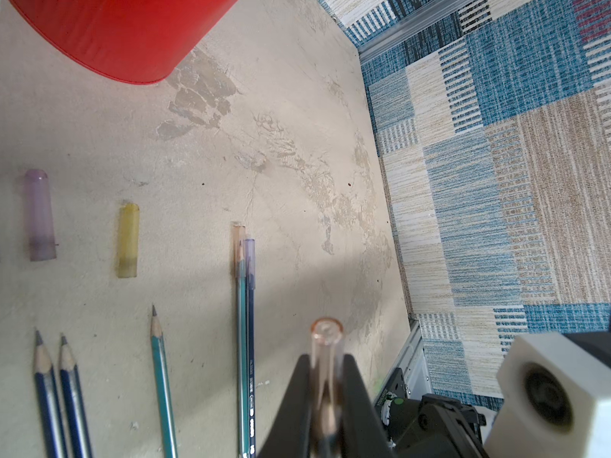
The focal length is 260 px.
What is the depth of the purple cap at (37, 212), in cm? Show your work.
Physical size ≈ 4.9 cm
Edge pixels: (32, 169), (43, 260)
Apparent size = √((43 − 32)² + (260 − 169)²) = 92 px
Distance from the camera = focal length × physical size ÷ apparent size = 260 × 4.9 ÷ 92 = 13.8 cm
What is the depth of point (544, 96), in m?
0.537
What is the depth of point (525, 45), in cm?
54.9
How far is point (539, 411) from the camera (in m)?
0.102
